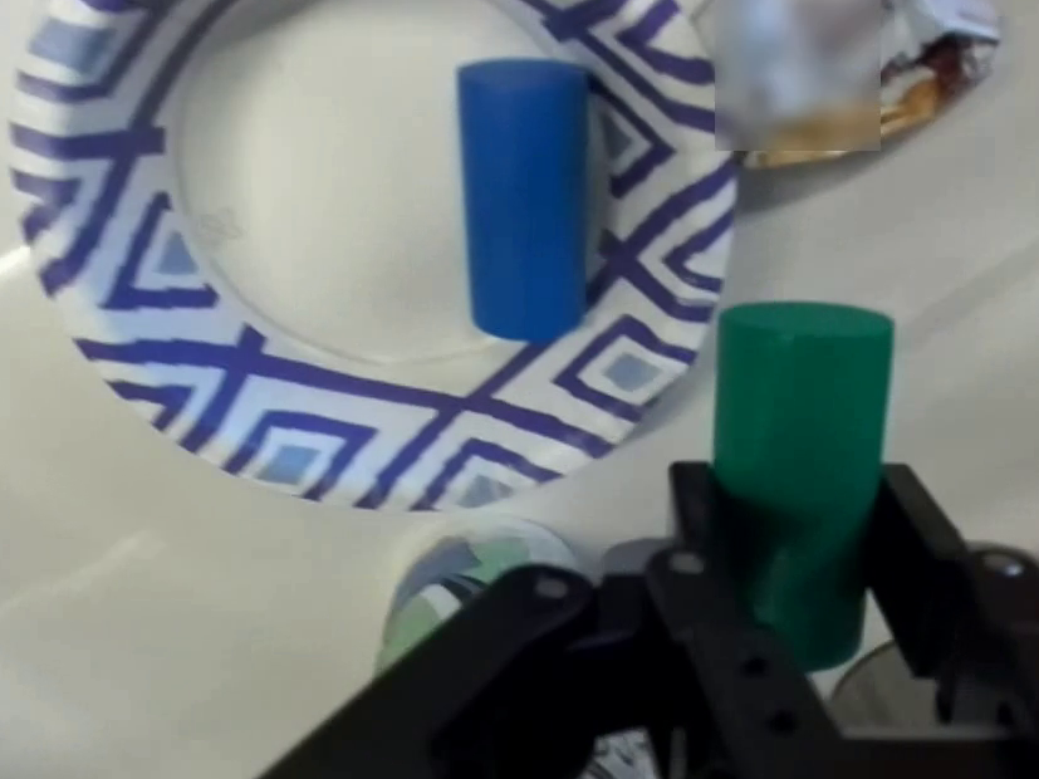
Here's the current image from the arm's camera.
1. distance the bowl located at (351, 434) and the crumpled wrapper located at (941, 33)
16.5 cm.
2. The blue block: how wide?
2.8 cm.
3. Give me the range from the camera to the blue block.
20.9 cm.
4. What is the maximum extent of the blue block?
6.5 cm.
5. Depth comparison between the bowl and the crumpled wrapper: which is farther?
The bowl.
